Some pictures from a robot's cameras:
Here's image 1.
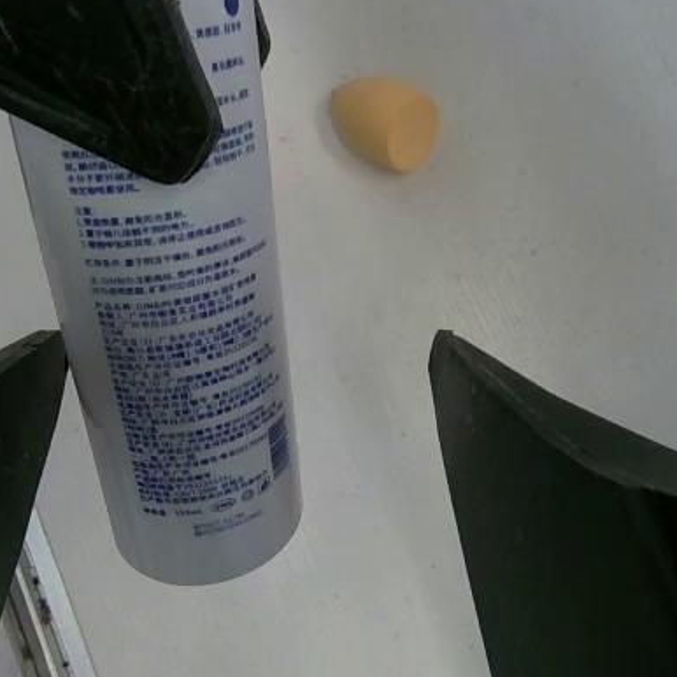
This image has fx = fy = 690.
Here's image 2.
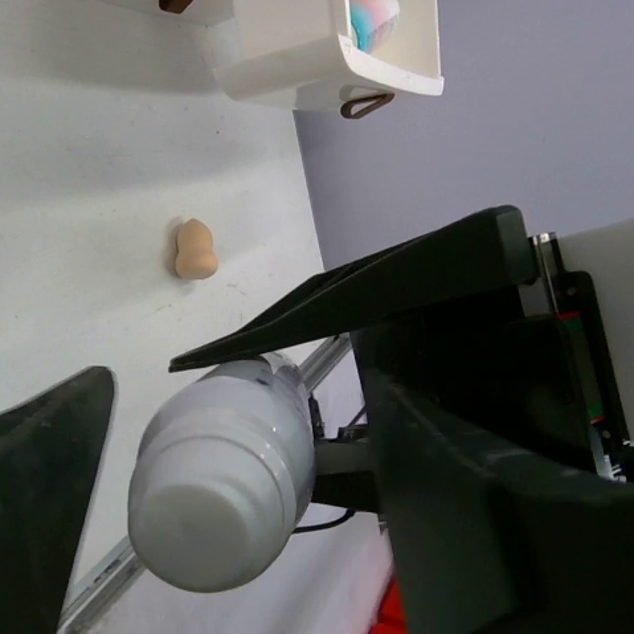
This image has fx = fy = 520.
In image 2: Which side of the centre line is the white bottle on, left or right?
left
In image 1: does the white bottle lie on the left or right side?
left
